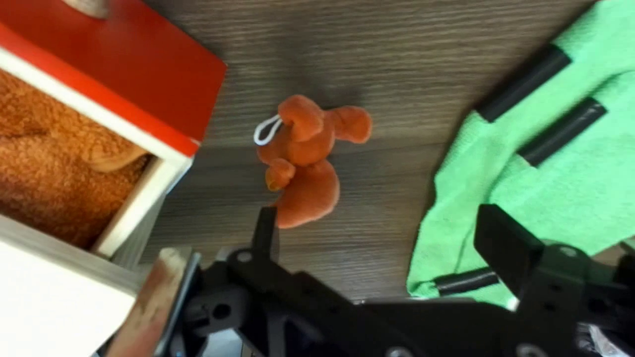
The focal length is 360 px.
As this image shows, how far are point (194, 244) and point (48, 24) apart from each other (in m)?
0.191

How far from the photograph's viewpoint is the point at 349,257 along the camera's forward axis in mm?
283

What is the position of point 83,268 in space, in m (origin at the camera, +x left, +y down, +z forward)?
(0.085, 0.032, 0.131)

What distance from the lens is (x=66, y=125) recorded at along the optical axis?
0.429 ft

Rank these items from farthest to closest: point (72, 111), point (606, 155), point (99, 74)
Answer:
point (606, 155)
point (72, 111)
point (99, 74)

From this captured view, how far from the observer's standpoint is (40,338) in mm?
151

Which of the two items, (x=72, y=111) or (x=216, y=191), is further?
(x=216, y=191)

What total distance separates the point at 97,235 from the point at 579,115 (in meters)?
0.258

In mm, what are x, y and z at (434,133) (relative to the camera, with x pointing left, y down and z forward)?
(-70, -28, 221)

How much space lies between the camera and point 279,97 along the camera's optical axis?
0.203 metres

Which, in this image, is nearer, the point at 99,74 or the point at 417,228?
the point at 99,74

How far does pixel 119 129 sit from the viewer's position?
10.7 centimetres

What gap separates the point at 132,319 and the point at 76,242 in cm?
9.4

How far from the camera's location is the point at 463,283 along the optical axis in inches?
11.30

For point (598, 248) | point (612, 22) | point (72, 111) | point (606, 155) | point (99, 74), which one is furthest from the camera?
point (598, 248)

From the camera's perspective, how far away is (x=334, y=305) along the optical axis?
85mm

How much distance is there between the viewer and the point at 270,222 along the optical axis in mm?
137

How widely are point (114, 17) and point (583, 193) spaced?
28.8 centimetres

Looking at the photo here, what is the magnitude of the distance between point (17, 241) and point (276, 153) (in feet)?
0.363

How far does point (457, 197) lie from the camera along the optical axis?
9.69 inches

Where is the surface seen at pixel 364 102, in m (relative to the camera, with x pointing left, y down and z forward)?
(-0.026, -0.044, 0.207)

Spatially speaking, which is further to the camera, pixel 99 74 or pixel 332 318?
pixel 99 74
